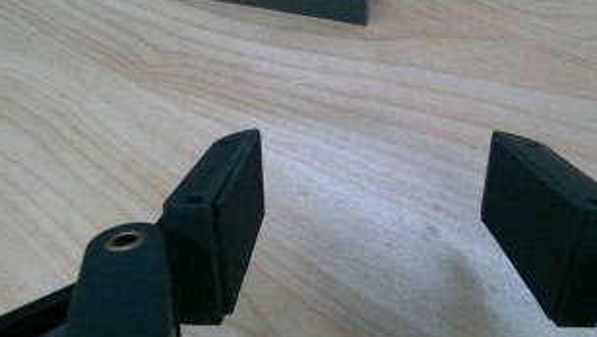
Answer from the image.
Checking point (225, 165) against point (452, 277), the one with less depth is point (225, 165).
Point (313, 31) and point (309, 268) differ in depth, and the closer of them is point (309, 268).
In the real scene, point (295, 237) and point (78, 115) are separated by 10 cm, point to point.
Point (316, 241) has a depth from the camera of 13 cm.
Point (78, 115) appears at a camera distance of 17 cm.
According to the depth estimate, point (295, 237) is 13 cm from the camera.
